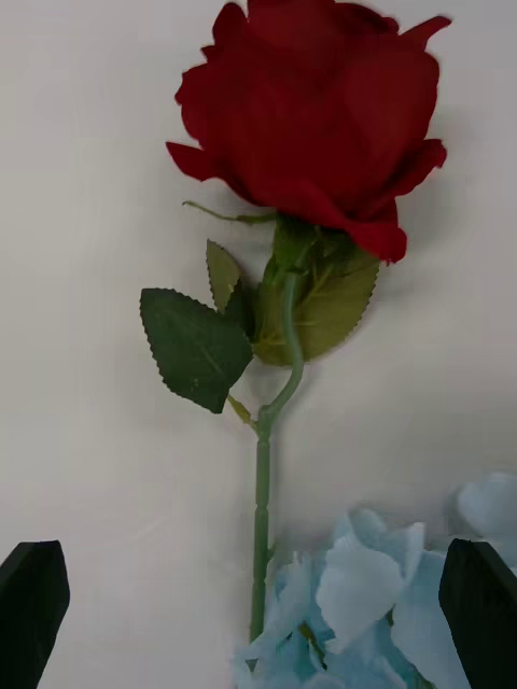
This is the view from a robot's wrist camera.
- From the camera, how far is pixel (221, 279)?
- 173 mm
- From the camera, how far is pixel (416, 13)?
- 166 mm
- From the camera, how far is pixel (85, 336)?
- 192 mm
